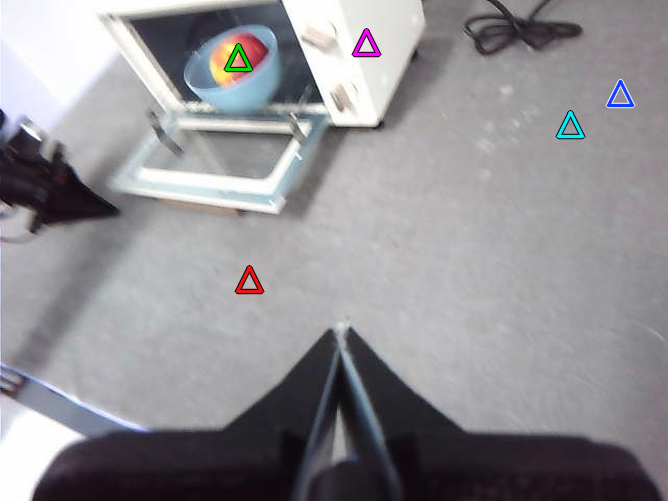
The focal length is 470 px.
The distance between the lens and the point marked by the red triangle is 21 inches.
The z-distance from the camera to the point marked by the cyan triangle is 21 inches.
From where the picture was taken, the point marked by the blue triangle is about 21 inches away.
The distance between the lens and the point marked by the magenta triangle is 21 inches.
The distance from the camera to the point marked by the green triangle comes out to 21 inches.
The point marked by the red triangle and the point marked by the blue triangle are 19 inches apart.
